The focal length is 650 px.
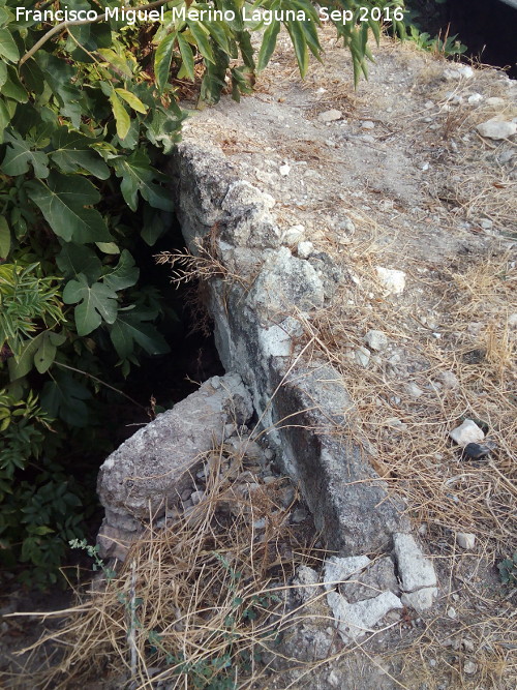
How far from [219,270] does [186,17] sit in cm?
90

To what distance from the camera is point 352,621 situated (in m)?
1.70

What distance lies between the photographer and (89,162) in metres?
2.31

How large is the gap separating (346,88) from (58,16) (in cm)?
165

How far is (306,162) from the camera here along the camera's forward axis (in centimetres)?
289

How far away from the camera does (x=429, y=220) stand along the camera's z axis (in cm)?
276

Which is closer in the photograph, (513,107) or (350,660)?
(350,660)

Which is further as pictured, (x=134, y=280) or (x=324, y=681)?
(x=134, y=280)

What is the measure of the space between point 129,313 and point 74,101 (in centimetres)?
86

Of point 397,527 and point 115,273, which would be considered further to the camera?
point 115,273

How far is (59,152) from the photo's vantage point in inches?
88.7

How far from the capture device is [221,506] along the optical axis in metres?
2.13

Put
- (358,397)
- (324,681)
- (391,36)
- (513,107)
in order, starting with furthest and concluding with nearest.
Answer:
1. (391,36)
2. (513,107)
3. (358,397)
4. (324,681)

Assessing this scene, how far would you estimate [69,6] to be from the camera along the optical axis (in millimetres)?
1979

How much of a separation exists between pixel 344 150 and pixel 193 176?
0.81 metres

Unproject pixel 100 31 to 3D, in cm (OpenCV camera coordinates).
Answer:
(-52, -104, 214)

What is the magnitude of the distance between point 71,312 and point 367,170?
1473mm

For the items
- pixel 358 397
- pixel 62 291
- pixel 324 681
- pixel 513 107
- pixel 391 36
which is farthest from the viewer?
pixel 391 36

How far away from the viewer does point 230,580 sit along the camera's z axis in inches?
76.3

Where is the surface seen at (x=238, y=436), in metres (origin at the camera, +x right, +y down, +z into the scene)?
(-0.07, 0.33, 2.31)

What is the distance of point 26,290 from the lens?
2094mm

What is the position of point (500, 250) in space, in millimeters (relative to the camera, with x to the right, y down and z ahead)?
(978, -380, 2604)

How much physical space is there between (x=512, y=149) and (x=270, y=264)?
4.78 ft
